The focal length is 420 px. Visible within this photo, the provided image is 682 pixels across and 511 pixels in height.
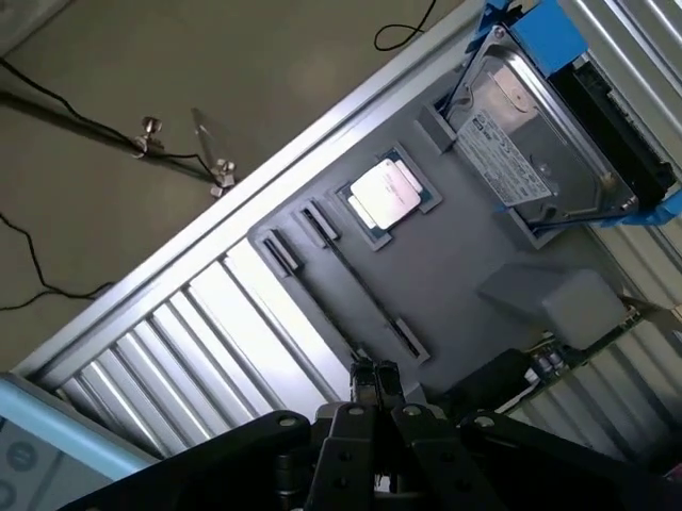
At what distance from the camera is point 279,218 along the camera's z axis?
1.069ft

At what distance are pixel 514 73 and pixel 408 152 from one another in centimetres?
14.1

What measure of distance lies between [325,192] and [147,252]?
1053mm

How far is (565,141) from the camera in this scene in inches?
7.06

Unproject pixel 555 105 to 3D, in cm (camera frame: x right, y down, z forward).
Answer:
(9.0, -6.5, 17.4)

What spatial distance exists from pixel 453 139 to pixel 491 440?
22.6cm

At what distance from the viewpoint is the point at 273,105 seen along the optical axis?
1178 mm

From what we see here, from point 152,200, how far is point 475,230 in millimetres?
1119

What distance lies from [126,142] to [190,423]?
33.6cm

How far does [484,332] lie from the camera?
317 mm

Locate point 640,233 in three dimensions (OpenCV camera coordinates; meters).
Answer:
(0.231, -0.021, 0.319)

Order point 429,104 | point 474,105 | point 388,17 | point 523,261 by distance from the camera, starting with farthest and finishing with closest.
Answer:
point 388,17
point 523,261
point 429,104
point 474,105

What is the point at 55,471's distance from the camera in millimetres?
310

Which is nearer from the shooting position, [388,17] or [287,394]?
[287,394]

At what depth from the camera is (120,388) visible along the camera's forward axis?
34.6 centimetres

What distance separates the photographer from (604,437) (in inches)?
12.78

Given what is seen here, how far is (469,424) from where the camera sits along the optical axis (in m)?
0.10

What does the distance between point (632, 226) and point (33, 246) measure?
4.815ft

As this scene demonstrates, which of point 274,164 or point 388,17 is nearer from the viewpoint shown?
point 274,164

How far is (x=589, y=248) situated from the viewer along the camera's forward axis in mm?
315

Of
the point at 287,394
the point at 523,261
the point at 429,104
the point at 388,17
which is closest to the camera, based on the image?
the point at 429,104

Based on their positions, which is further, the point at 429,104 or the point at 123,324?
the point at 123,324

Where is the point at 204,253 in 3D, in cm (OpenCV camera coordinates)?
(-11.0, -0.5, 33.8)
